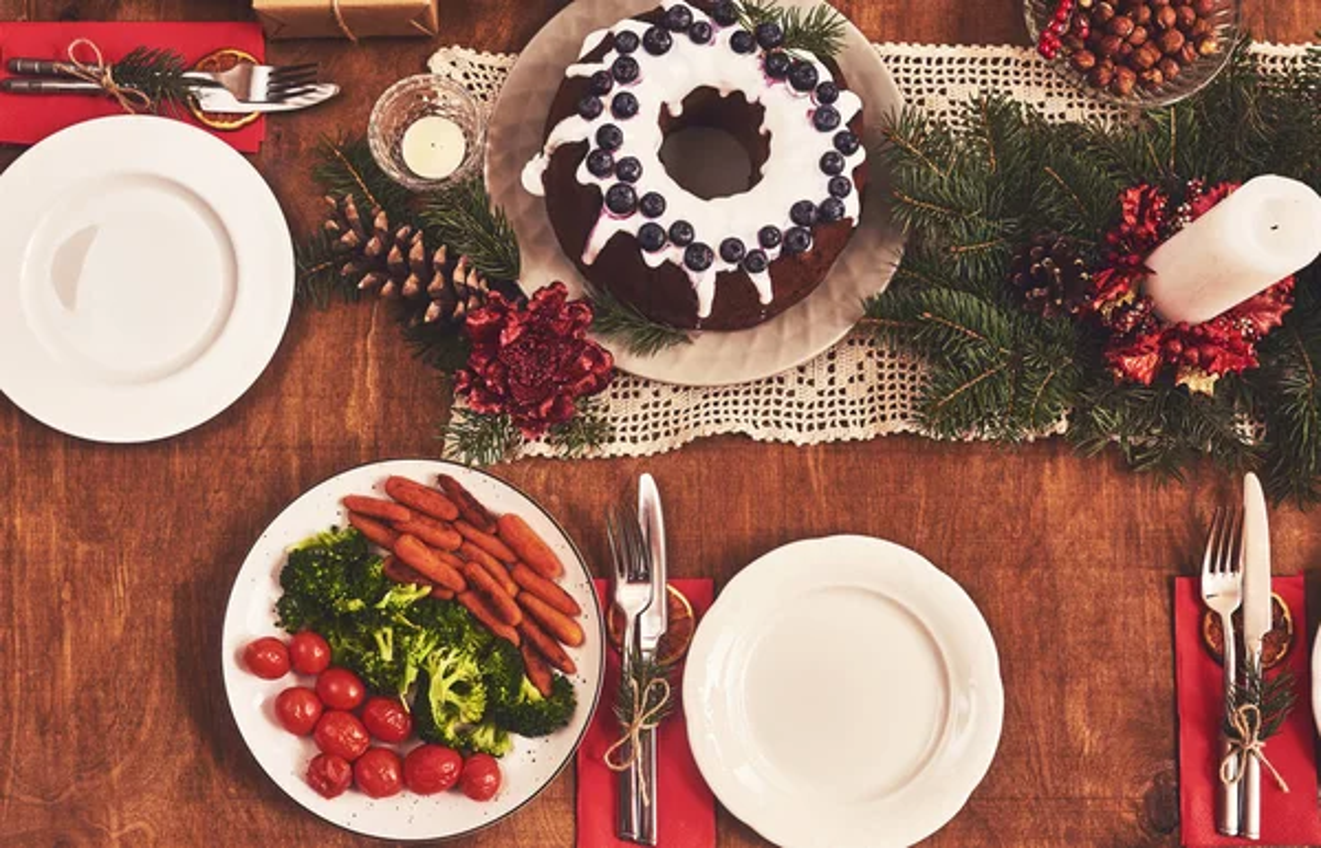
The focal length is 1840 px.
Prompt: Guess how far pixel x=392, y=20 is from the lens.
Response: 119.4 cm

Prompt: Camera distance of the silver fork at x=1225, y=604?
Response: 117.8 cm

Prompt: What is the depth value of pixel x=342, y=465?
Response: 120.8 cm

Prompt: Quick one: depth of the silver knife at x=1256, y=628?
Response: 116.4 cm

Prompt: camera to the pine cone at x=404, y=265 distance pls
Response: 117.9 cm

